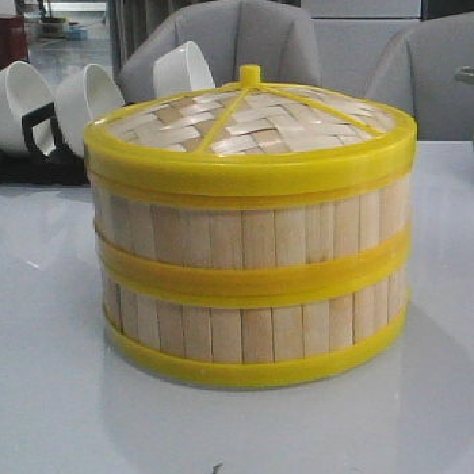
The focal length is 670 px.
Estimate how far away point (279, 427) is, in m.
0.374
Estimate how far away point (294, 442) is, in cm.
36.2
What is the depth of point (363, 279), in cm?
40.1
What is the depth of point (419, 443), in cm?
36.1
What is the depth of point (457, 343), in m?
0.453
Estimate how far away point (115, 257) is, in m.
0.404
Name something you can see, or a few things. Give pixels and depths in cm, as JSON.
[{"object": "woven bamboo steamer lid", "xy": [249, 138], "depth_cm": 37.8}]
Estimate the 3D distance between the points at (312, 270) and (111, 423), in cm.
14.3
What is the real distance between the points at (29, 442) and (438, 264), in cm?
35.1
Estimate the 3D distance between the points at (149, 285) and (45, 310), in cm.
15.3
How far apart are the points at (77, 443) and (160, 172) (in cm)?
15.3
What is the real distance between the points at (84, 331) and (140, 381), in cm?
8.1
